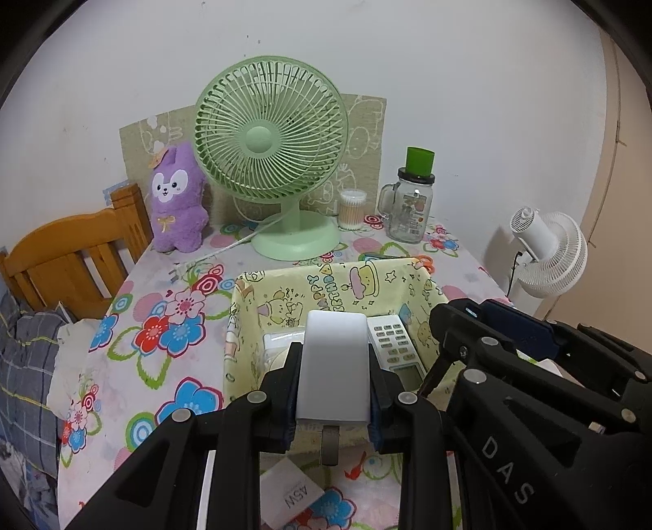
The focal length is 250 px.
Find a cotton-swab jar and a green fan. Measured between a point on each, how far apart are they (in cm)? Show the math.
Cotton-swab jar: at (351, 199), depth ≈ 47.9 cm
Green fan: at (270, 122), depth ≈ 24.7 cm
Difference in the image plane ≈ 11.8 cm
Depth difference = 47.9 - 24.7 = 23.2 cm
Distance = sqrt(difference in the image plane^2 + depth difference^2) = sqrt(11.8^2 + 23.2^2) = 26.0 cm
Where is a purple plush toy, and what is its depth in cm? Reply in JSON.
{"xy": [177, 219], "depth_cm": 40.5}
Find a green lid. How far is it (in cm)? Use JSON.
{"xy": [419, 159], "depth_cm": 38.4}
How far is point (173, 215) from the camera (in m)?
0.40
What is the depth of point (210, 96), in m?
0.23
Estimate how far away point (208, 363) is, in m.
0.27
